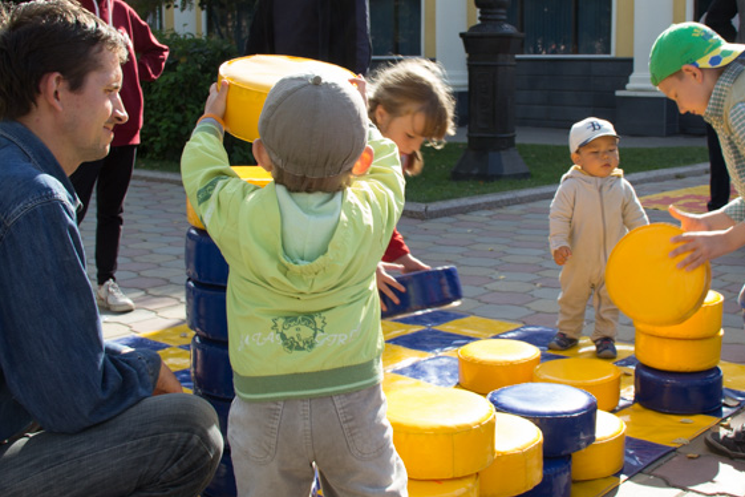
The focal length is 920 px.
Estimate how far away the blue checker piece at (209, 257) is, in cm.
250.8
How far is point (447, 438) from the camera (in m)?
2.404
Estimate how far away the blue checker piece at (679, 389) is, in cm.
351.4
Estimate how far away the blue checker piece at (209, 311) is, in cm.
252.1
